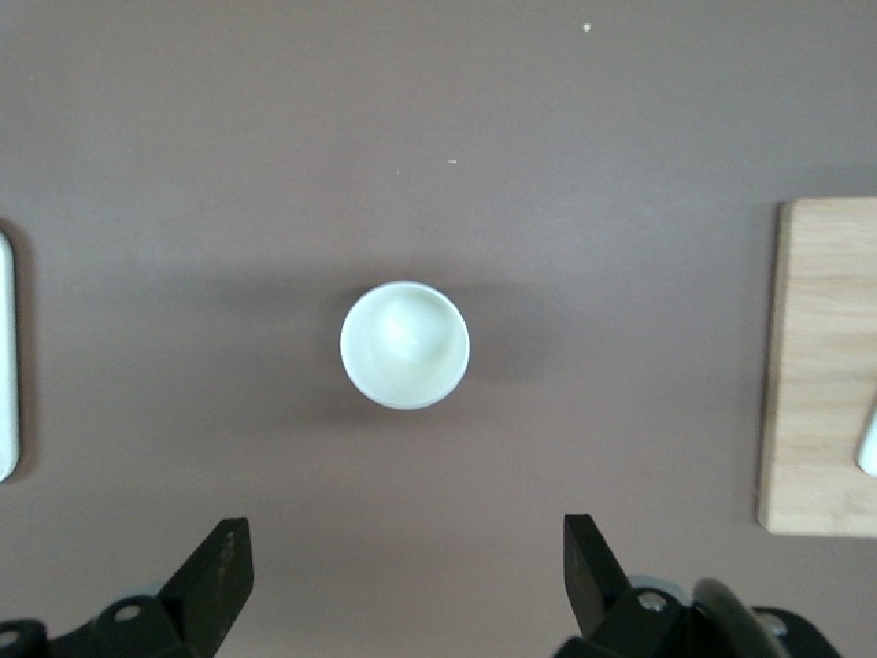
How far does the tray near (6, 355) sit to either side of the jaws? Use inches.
13.1 inches to the left
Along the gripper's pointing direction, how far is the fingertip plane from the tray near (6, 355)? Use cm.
26.1 centimeters
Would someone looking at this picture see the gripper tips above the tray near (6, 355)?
no
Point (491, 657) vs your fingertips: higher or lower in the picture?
lower
